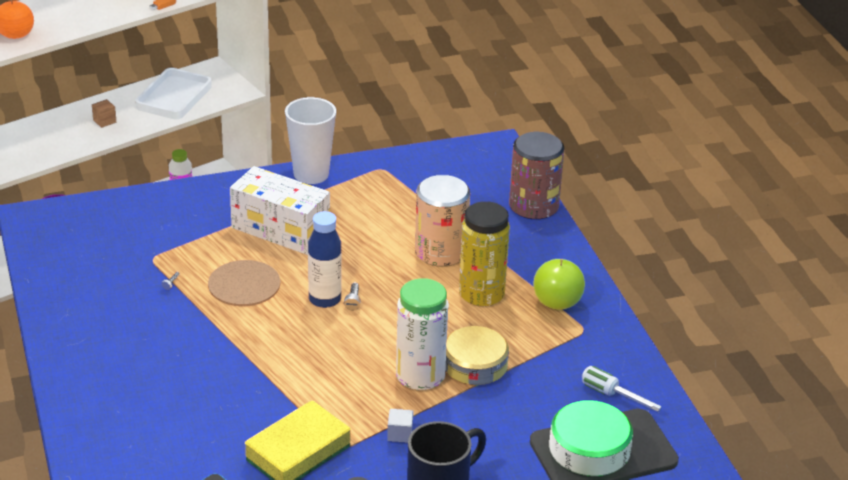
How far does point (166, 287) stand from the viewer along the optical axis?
2.35 meters

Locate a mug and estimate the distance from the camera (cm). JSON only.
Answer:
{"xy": [442, 451], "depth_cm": 206.7}

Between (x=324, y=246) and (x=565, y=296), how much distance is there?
1.080 feet

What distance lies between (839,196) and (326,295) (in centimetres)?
167.6

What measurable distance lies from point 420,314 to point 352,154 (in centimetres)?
56.9

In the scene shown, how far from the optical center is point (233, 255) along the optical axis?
95.28 inches

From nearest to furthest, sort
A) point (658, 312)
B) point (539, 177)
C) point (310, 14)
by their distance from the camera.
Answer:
point (539, 177) → point (658, 312) → point (310, 14)

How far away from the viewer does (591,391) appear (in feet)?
7.27

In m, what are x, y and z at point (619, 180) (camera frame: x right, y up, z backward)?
(0.416, 0.127, -3.671)

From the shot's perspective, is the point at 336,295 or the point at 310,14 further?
the point at 310,14

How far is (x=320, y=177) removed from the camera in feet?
8.43

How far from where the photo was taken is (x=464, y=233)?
2287 millimetres

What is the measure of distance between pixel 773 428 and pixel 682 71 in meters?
1.23

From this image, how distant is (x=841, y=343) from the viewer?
3254mm

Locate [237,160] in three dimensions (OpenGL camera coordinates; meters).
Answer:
(-0.392, 0.167, -3.622)

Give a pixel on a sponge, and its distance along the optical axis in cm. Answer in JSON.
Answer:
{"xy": [298, 443], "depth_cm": 207.2}

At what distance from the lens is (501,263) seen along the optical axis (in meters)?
2.31

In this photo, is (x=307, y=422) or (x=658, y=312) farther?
(x=658, y=312)

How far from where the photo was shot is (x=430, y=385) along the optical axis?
2194 millimetres
